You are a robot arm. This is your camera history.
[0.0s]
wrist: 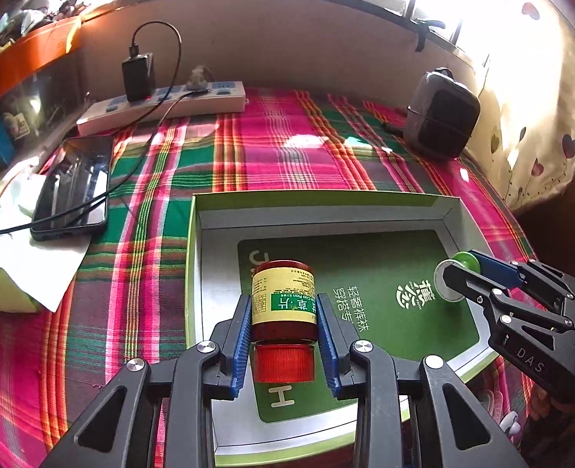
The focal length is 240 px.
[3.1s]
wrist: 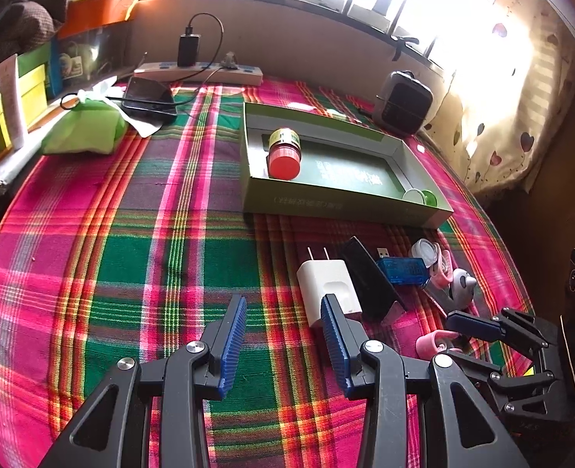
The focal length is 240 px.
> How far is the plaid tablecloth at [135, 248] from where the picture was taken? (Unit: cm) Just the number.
13.8
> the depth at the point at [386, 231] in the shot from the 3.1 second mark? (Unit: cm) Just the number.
22.2
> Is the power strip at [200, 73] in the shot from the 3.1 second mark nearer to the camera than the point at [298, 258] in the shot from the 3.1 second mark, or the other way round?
point at [298, 258] in the shot from the 3.1 second mark
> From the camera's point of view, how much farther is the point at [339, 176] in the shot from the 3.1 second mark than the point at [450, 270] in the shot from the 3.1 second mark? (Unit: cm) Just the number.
5.9
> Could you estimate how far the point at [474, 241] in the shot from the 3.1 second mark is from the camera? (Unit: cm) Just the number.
28.1
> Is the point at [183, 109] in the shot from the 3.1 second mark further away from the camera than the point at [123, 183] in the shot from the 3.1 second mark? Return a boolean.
True
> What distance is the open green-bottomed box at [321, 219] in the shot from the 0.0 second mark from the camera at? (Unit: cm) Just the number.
17.3
